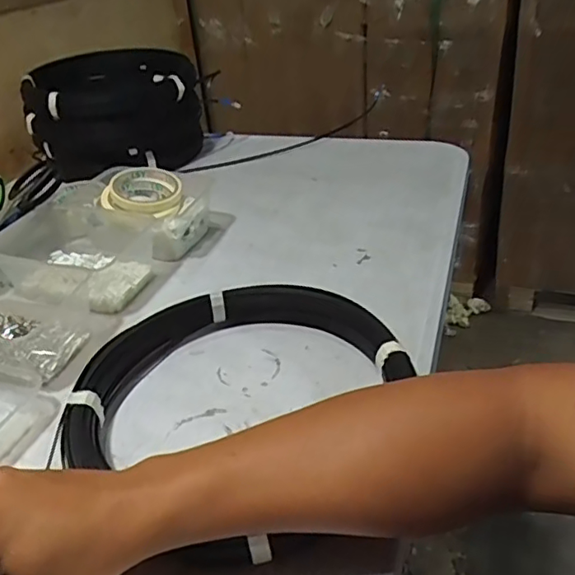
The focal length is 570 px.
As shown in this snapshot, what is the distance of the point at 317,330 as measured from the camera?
56.6 centimetres

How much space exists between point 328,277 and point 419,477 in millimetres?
343

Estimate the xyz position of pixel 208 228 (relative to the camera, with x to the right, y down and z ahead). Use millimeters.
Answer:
(-107, -80, 769)

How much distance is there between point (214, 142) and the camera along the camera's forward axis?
1037mm

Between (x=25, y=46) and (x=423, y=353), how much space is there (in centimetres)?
101.1

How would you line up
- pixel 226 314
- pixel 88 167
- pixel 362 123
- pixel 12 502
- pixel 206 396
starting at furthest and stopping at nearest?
pixel 362 123
pixel 88 167
pixel 226 314
pixel 206 396
pixel 12 502

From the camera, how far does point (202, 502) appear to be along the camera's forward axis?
317mm

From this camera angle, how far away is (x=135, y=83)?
3.401 feet

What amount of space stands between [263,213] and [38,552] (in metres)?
0.58

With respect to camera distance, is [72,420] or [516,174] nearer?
[72,420]

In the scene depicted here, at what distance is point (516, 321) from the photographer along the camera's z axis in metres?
1.68

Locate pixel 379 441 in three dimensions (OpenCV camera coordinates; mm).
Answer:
(53, 90, 329)

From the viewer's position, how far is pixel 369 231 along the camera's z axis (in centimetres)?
72.9

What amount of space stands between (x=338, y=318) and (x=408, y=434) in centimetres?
22.0

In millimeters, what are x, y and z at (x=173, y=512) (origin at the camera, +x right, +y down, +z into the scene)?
(-63, 125, 315)

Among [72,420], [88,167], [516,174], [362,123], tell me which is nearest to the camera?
[72,420]

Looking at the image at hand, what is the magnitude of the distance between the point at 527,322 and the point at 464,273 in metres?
0.23

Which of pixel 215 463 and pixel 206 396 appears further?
pixel 206 396

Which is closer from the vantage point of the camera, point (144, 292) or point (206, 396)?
point (206, 396)

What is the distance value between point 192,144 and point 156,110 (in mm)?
89

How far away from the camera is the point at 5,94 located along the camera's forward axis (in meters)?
1.07

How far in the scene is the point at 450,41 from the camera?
1.46m

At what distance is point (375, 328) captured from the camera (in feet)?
1.70
